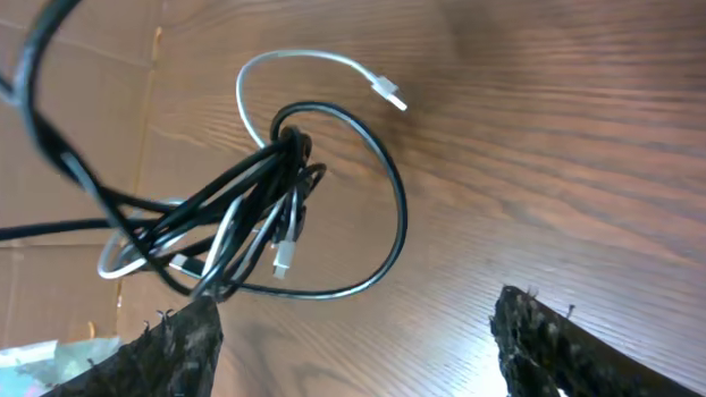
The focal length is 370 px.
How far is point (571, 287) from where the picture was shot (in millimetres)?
229

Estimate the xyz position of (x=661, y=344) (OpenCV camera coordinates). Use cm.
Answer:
(16.6, 7.9, 20.0)

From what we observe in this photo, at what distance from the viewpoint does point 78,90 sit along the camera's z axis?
2.232 feet

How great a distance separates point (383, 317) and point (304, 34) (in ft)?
1.056

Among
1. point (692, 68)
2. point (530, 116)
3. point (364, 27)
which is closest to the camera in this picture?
point (692, 68)

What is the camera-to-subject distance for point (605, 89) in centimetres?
22.4

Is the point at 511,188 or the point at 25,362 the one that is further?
the point at 25,362

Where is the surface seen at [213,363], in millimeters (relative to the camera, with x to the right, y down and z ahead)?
(-35, 42, 93)

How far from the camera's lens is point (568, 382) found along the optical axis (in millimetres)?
66

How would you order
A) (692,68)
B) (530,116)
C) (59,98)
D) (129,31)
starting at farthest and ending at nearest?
(129,31), (59,98), (530,116), (692,68)

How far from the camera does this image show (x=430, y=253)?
296 millimetres

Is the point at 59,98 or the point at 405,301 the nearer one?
the point at 405,301

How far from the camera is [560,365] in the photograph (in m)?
0.069

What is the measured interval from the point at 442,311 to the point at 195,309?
0.776 feet

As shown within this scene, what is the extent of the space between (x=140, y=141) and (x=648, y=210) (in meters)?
0.844

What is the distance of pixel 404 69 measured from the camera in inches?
12.82

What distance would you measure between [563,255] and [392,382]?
17.5 cm

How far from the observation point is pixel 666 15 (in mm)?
207

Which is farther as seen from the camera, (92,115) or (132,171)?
(132,171)

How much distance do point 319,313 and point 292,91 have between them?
253 mm

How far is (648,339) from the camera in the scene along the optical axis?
204 millimetres

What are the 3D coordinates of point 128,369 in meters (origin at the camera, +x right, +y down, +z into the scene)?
(-0.037, 0.028, 0.060)

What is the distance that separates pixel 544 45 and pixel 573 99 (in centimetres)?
4.4
